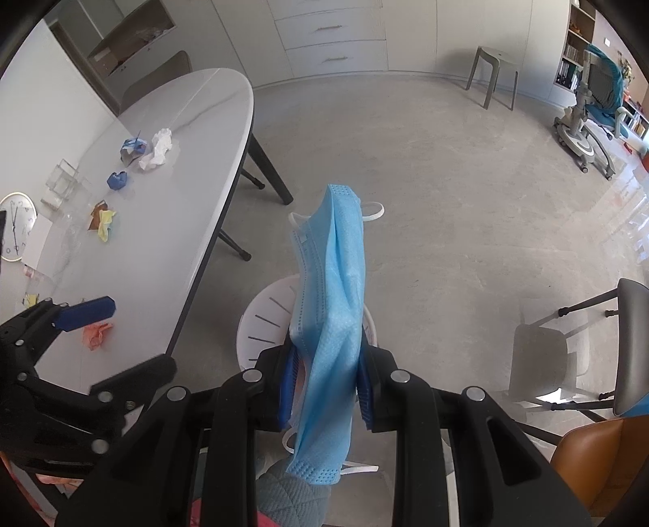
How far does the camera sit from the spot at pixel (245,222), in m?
~1.176 m
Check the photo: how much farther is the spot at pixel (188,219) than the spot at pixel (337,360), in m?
~0.180 m
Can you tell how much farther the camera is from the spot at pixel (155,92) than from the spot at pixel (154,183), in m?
~0.277 m
